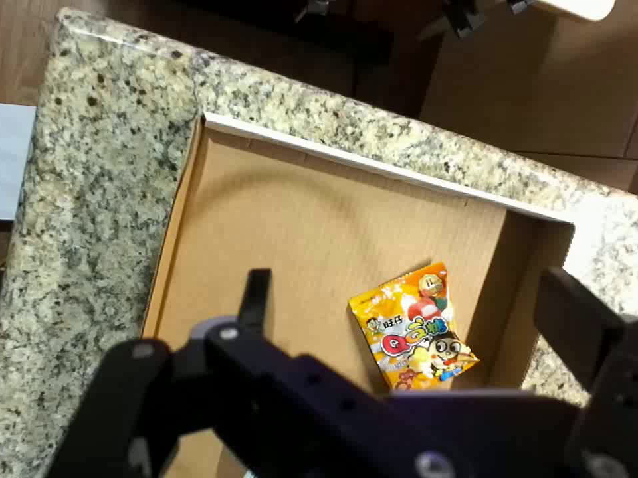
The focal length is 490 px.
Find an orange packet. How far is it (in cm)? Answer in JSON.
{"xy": [411, 325], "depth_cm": 43.3}
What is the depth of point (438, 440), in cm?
7.5
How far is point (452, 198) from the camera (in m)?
0.425
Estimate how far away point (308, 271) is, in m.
0.406
